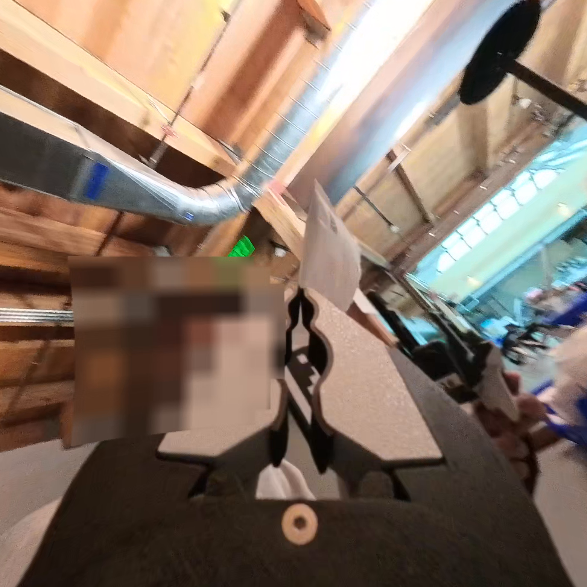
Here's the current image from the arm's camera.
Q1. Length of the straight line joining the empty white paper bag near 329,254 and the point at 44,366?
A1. approx. 4.72m

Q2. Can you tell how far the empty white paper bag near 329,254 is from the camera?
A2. approx. 0.16m

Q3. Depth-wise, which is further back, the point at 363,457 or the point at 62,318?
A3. the point at 62,318

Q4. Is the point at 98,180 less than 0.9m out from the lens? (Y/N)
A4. N

